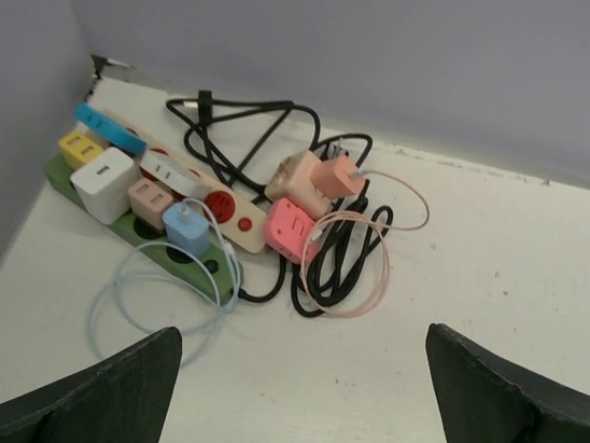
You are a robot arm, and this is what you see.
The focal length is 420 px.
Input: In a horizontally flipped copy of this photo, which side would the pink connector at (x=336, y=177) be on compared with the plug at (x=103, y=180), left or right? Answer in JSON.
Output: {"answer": "left"}
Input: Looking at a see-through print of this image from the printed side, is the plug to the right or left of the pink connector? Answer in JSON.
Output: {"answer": "left"}
